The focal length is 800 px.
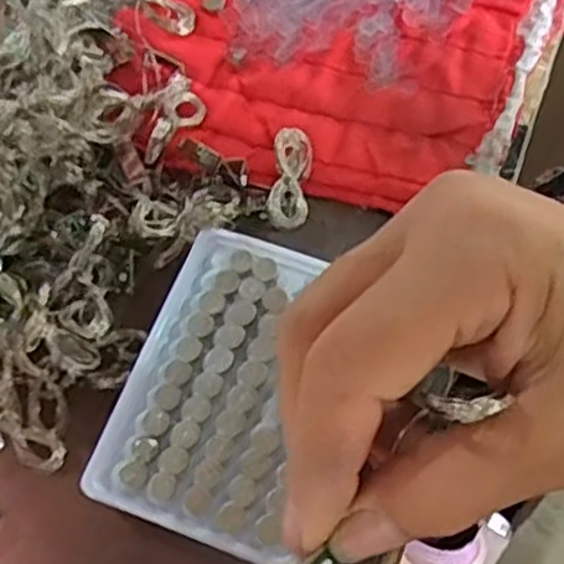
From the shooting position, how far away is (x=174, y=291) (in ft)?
1.229

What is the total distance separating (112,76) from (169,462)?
0.208 m

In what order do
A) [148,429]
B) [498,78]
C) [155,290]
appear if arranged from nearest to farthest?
[148,429] < [155,290] < [498,78]

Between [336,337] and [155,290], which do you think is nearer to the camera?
[336,337]

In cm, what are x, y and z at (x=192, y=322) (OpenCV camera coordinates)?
(-3.9, 1.8, 35.1)

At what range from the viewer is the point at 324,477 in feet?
0.551

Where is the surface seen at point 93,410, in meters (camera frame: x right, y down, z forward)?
(-0.085, 0.058, 0.362)

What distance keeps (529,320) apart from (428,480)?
41mm

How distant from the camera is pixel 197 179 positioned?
15.64 inches

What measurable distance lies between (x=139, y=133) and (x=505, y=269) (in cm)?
28.1

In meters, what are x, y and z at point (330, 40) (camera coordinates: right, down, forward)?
(0.026, -0.126, 0.428)

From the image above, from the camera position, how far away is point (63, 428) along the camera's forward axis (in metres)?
0.359

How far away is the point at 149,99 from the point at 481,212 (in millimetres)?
269

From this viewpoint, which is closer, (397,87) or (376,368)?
(376,368)

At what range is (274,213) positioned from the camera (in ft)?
1.266

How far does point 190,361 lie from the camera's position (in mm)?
344

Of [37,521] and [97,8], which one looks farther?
[97,8]

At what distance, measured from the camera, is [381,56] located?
1.393 ft

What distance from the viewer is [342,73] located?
1.388 feet

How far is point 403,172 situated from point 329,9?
106mm

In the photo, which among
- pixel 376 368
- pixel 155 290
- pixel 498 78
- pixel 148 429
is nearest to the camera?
pixel 376 368

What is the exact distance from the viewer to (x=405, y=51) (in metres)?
0.424

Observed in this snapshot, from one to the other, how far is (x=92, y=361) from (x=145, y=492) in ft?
0.231
